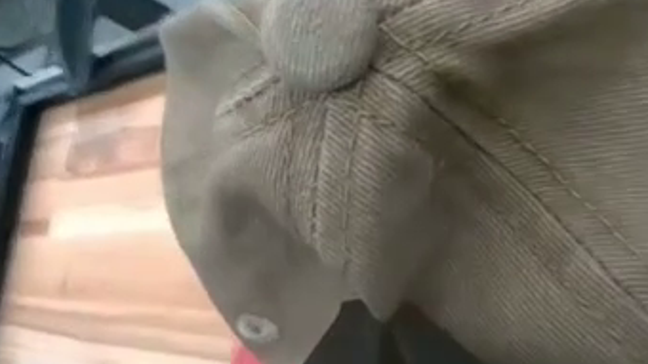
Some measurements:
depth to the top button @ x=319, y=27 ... 3.7 in
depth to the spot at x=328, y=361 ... 3.1 in
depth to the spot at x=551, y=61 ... 3.9 in
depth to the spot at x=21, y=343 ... 17.4 in
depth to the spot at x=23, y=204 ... 19.8 in
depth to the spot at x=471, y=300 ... 3.9 in
